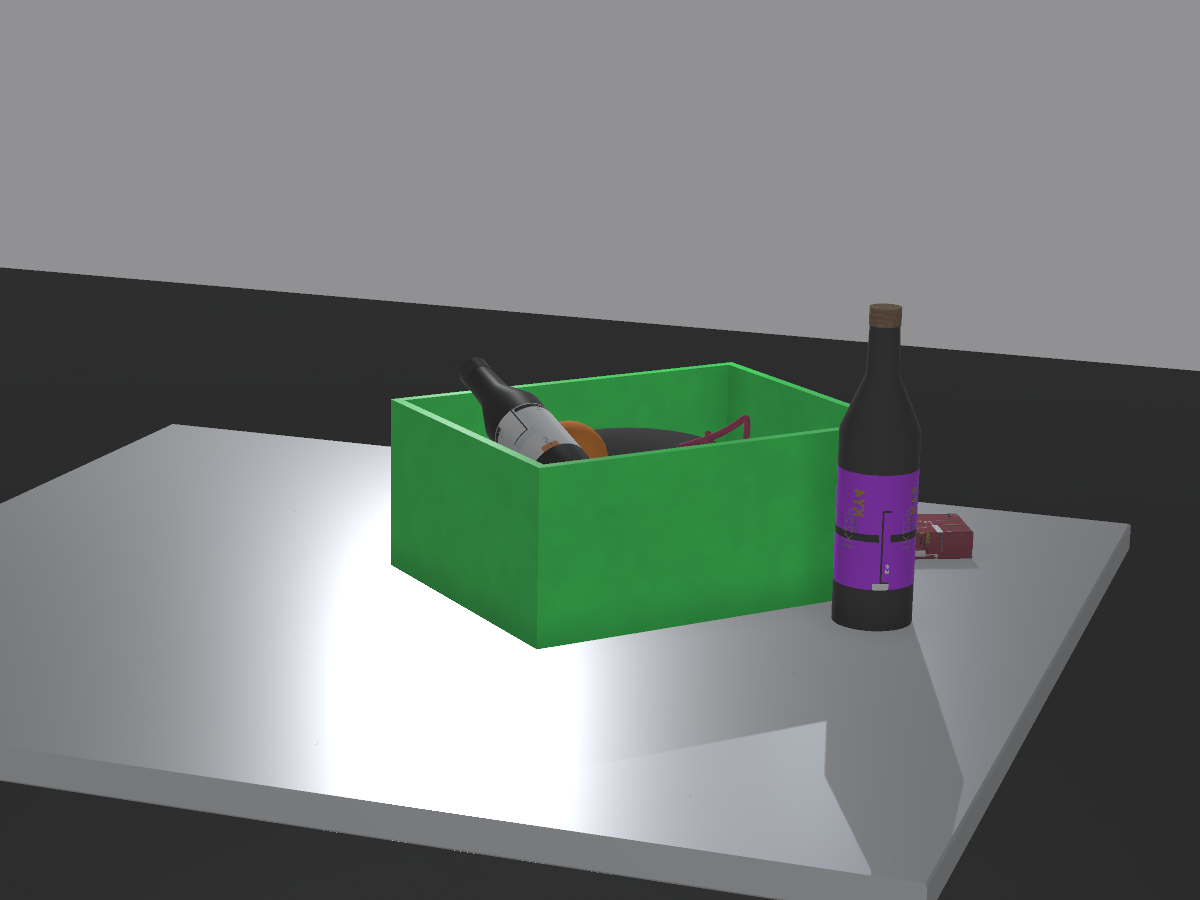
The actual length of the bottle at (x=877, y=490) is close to 1.0ft.
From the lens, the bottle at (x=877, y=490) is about 8.1ft away.
